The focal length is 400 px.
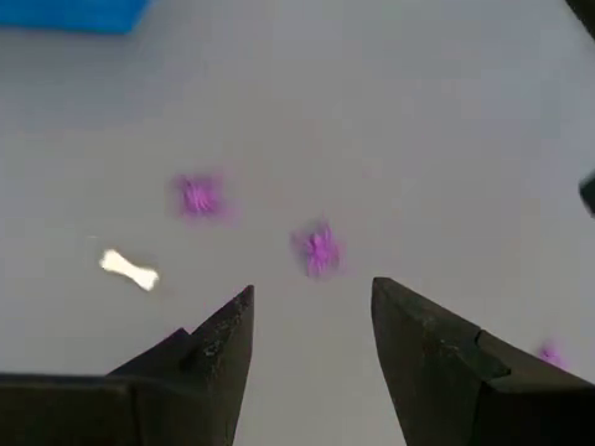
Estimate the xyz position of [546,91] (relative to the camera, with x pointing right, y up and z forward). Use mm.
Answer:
(210, 112, 357)

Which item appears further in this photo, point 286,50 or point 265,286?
point 286,50

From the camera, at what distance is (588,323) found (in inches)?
13.11

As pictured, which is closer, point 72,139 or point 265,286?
point 72,139

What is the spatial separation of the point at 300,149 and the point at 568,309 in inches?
9.89

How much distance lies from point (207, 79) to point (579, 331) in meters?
0.332

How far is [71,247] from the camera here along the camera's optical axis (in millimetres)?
173

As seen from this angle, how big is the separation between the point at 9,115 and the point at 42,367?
0.112 meters

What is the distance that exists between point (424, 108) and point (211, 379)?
268 mm

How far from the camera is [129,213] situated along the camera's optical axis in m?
0.186

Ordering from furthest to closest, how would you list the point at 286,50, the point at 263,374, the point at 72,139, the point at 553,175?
the point at 553,175 → the point at 286,50 → the point at 263,374 → the point at 72,139

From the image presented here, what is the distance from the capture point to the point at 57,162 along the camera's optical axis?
17.5 cm

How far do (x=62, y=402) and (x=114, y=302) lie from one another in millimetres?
158

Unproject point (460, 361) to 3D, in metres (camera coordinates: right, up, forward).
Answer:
(0.025, -0.022, 0.064)

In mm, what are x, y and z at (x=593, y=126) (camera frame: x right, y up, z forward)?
(265, 86, 380)

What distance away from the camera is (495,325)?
28.6cm

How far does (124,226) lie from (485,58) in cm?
29.9

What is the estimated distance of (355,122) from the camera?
0.844 feet

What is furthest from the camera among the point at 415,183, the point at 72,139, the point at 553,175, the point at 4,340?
the point at 553,175

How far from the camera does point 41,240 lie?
0.549 ft

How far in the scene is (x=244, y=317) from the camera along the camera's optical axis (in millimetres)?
87

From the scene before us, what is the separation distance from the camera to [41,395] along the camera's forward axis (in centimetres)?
3.4

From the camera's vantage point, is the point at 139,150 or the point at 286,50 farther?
the point at 286,50
